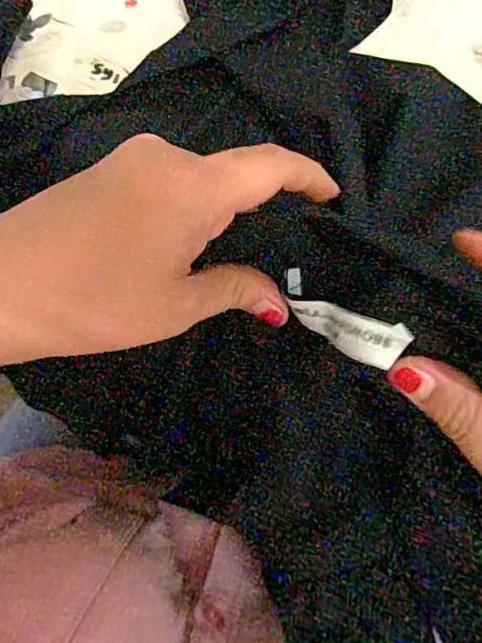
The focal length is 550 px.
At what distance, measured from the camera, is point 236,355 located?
35.4 centimetres

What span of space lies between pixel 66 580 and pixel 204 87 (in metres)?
0.28

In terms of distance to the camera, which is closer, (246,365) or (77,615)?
(77,615)

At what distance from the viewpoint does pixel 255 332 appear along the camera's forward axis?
1.159 ft

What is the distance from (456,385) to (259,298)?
77 mm

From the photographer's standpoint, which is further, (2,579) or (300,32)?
(300,32)

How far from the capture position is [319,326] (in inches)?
8.71

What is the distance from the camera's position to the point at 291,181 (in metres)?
0.20

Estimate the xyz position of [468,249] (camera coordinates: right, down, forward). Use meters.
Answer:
(0.088, -0.029, 0.217)

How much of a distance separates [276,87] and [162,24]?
9.0 centimetres

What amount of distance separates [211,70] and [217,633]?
30.9 centimetres

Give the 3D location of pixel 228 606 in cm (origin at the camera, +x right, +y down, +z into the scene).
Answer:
(-0.8, 14.2, 31.0)

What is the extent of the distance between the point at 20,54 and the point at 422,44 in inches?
10.58

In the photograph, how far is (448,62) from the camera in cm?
35.0

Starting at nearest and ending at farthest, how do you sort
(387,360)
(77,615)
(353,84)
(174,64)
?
(387,360)
(77,615)
(174,64)
(353,84)

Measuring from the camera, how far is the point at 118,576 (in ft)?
0.87

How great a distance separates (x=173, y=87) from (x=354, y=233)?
15.3cm

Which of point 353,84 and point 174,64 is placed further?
point 353,84

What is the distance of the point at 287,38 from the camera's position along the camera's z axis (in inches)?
13.45

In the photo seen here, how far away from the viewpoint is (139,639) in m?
0.25

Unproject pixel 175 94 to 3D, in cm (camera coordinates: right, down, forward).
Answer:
(-4.1, -14.4, 32.6)

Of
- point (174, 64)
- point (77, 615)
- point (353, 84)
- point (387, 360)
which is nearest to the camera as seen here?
point (387, 360)

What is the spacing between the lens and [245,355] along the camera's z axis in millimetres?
353
